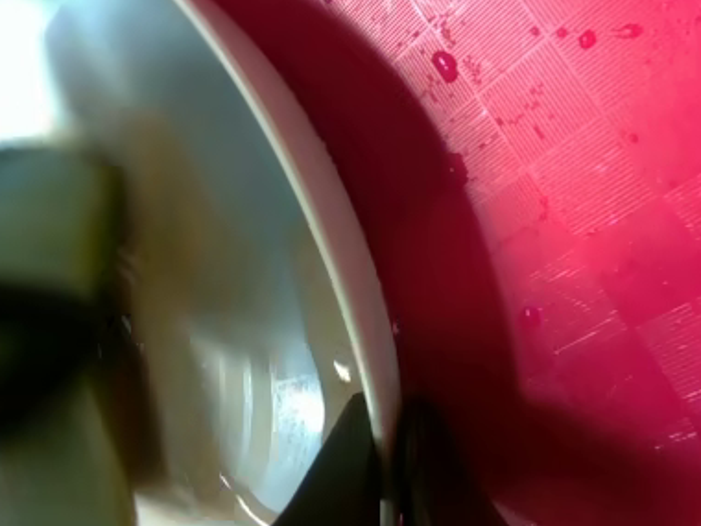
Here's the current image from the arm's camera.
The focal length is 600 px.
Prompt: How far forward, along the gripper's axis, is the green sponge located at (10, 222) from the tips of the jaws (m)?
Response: Roughly 0.025 metres.

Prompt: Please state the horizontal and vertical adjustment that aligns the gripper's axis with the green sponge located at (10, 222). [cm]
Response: It's 7.0 centimetres to the left and 2.2 centimetres up.

